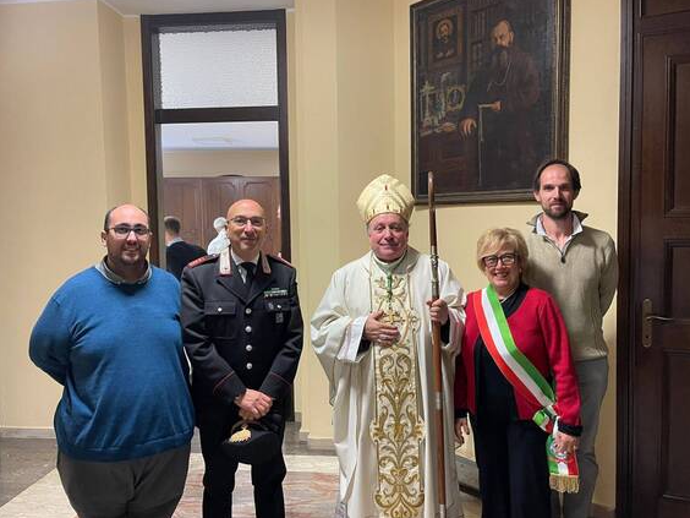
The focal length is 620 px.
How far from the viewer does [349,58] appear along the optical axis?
11.3ft

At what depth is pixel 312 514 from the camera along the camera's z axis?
2.83 metres

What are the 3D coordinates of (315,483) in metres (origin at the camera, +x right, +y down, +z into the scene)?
(-0.15, 1.15, 3.17)

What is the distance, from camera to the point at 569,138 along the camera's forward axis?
2.71 m

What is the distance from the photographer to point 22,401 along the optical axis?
3.94m

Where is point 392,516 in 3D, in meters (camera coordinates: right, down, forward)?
(0.16, 0.90, 2.15)

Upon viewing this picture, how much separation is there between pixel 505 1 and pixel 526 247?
1.43 metres

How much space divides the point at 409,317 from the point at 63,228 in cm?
260

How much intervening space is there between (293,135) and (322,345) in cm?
213

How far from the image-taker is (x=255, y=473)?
2.20 metres

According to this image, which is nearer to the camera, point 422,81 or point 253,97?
point 422,81

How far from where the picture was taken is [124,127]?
402 centimetres

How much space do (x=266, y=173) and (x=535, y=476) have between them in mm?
6735

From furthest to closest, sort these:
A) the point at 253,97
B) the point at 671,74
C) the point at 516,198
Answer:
the point at 253,97, the point at 516,198, the point at 671,74

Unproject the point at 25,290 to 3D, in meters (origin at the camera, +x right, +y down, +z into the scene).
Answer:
(-2.00, 0.20, 3.88)

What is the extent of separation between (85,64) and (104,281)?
7.72 feet

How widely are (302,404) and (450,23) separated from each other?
2.29 metres

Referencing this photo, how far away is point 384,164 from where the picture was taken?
140 inches

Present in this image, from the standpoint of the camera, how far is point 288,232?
4074 millimetres

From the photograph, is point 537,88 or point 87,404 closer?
point 87,404

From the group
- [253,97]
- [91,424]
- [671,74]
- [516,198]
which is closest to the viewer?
[91,424]

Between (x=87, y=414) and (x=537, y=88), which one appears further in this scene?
(x=537, y=88)

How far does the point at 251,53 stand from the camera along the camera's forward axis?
13.5 feet
